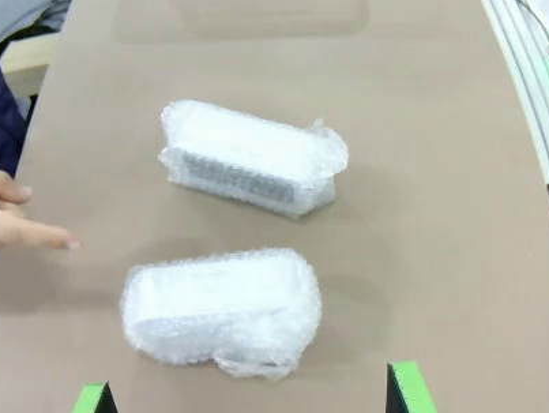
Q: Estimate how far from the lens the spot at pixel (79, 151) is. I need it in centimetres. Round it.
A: 53 cm, roughly.
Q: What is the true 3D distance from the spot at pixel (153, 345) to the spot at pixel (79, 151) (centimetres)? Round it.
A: Estimated: 27 cm.
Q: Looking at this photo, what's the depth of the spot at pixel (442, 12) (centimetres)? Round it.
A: 62 cm from the camera.
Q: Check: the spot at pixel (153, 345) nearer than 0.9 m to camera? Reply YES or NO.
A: YES
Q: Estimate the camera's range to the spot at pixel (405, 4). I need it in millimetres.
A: About 627 mm from the camera.
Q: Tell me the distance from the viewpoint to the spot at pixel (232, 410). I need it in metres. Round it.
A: Estimated at 0.40 m.
